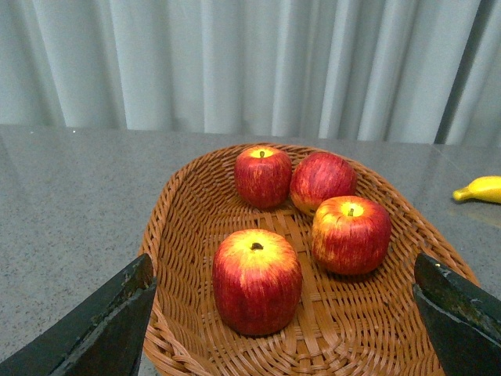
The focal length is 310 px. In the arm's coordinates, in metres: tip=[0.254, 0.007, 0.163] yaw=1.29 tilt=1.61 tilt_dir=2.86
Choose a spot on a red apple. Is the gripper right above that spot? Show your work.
Red apple: at (256, 268)
Spot straight below the gripper: below the image
Error right in the image: about -0.002 m
Error up in the image: about 0.084 m
Image right, in the arm's axes = (cos(yaw), sin(yaw)) = (cos(1.29), sin(1.29)) = (0.277, 0.961)
Image up, in the arm's axes = (-sin(yaw), cos(yaw)) = (-0.961, 0.277)
Move = error right * image right + error up * image up = -0.002 * (0.277, 0.961) + 0.084 * (-0.961, 0.277) = (-0.081, 0.021) m
Target = tip + move = (0.254, 0.007) + (-0.081, 0.021) = (0.173, 0.028) m
Distance to move = sqrt((-0.081)^2 + 0.021^2) = 0.084 m
Lined up (within 0.02 m)? 0.084 >= 0.02, so no
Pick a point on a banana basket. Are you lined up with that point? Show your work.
Banana basket: at (355, 325)
Spot straight below the gripper: below the image
Error right in the image: about 0.079 m
Error up in the image: about 0.088 m
Image right, in the arm's axes = (cos(yaw), sin(yaw)) = (cos(1.29), sin(1.29)) = (0.277, 0.961)
Image up, in the arm's axes = (-sin(yaw), cos(yaw)) = (-0.961, 0.277)
Move = error right * image right + error up * image up = 0.079 * (0.277, 0.961) + 0.088 * (-0.961, 0.277) = (-0.063, 0.100) m
Target = tip + move = (0.254, 0.007) + (-0.063, 0.100) = (0.191, 0.107) m
Distance to move = sqrt((-0.063)^2 + 0.100^2) = 0.118 m
Lined up (within 0.02 m)? 0.118 >= 0.02, so no
